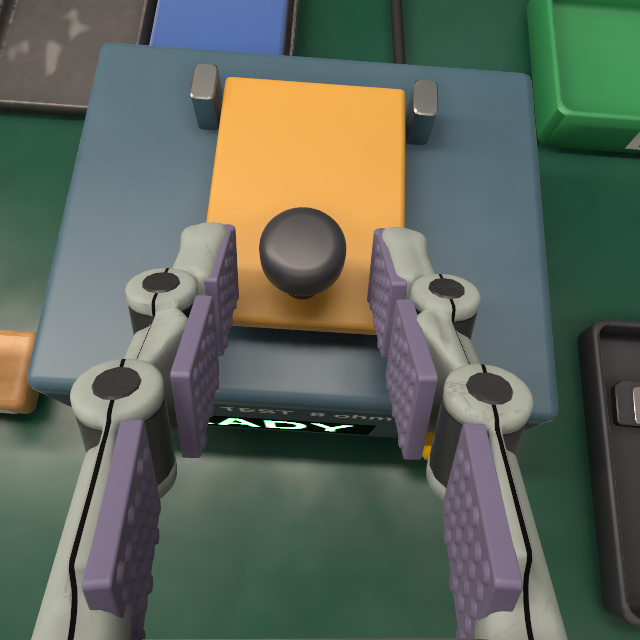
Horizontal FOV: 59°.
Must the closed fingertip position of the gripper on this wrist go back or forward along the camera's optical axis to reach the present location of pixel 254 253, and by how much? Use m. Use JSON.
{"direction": "forward", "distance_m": 0.027}

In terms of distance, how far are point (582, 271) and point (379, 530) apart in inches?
5.60

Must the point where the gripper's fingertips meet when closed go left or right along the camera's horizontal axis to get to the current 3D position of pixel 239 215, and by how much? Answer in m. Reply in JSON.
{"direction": "left", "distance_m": 0.020}

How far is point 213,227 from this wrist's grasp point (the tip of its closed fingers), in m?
0.029

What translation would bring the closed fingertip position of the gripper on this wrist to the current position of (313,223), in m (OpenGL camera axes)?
(0.002, 0.019, -0.002)

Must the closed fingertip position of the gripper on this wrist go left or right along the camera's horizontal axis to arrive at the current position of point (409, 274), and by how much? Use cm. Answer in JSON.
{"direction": "right", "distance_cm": 2.4}

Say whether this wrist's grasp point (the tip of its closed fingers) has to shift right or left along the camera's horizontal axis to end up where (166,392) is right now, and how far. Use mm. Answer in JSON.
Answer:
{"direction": "left", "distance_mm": 26}

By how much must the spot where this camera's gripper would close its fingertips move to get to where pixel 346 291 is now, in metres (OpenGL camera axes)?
(0.012, 0.003, -0.024)

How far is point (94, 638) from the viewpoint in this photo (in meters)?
0.069

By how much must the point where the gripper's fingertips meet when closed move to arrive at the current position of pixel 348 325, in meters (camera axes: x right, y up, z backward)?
(0.012, -0.007, -0.021)

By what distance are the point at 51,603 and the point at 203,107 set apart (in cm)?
15.5

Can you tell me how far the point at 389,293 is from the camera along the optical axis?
129mm

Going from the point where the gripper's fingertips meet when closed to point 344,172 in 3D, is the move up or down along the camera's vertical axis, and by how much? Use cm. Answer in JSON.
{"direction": "up", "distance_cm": 4.1}

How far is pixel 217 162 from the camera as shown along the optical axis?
177 mm

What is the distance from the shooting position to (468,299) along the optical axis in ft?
0.395

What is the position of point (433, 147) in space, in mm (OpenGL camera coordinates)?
(39, 60, -198)

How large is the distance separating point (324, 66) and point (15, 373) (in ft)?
0.523

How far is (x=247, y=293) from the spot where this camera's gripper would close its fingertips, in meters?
0.028

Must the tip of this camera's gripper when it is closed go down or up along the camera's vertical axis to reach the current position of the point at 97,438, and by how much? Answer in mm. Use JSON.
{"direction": "down", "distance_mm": 24}

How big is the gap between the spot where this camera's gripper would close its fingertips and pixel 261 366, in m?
0.038
